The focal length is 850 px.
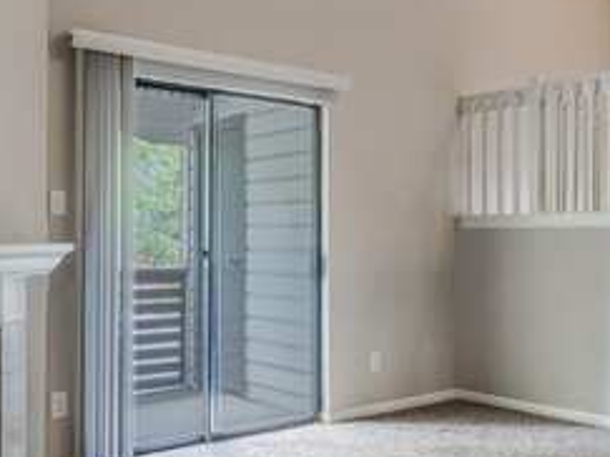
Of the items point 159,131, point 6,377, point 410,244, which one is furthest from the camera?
point 410,244

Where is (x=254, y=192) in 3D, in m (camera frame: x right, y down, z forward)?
(-0.26, -0.20, 4.81)

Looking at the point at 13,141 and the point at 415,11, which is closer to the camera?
the point at 13,141

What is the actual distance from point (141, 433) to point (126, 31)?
1991mm

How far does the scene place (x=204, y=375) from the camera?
4.60m

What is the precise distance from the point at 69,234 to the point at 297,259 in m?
1.34

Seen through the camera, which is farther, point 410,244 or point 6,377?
point 410,244

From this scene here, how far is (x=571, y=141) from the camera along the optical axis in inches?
188

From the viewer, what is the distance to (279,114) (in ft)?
16.0

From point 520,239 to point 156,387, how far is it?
7.43ft

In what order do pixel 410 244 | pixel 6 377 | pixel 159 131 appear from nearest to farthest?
pixel 6 377 → pixel 159 131 → pixel 410 244

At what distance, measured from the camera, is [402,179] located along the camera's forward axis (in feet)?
17.3

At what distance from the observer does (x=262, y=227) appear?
15.9 ft

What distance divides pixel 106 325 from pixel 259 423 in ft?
3.92

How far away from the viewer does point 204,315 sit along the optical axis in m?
4.60

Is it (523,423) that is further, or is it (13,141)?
(523,423)

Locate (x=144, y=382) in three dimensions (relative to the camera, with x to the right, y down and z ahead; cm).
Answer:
(-80, 80, 456)

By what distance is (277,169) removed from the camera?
488 cm

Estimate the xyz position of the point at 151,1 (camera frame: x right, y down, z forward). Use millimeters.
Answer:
(-717, -1103, 4344)

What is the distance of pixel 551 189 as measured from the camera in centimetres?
488

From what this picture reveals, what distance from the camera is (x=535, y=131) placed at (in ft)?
16.4

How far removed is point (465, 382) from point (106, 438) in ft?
7.88

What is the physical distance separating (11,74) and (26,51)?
15 cm
